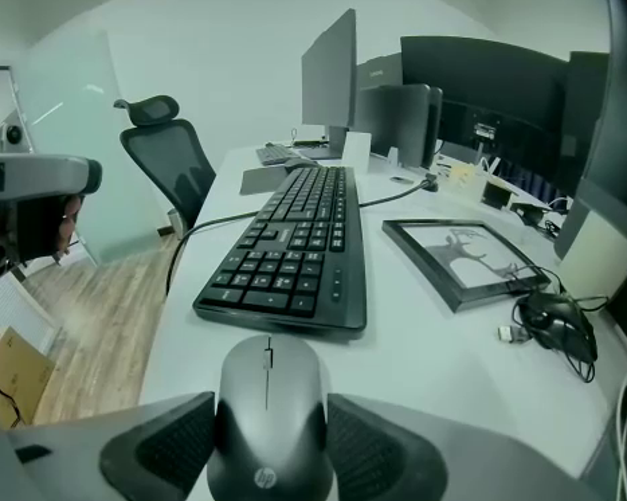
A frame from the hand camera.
What depth does the camera see the black keyboard at pixel x=301, y=243 at (cm)? Answer in a sentence.
=> The black keyboard at pixel x=301, y=243 sits 20.6 cm from the camera.
camera to the grey mouse at pixel x=271, y=418 distance pls
(Unit: cm) Answer in a sentence.
=> Measured from the camera, the grey mouse at pixel x=271, y=418 is 7.1 cm away.
Which sits closer to the camera, the spot at x=138, y=329 or the spot at x=102, y=294, in this frame? Answer in a sentence.
=> Between the spot at x=102, y=294 and the spot at x=138, y=329, the nearer to the camera turns out to be the spot at x=138, y=329.
How far off is the spot at x=108, y=238 from whoever took this picture (cm)? Tell me briefly.
=> The depth of the spot at x=108, y=238 is 150.5 cm.
what depth is the spot at x=224, y=239 at
(Unit: cm) Answer in a sentence.
=> Looking through the camera, the spot at x=224, y=239 is about 26.1 cm away.
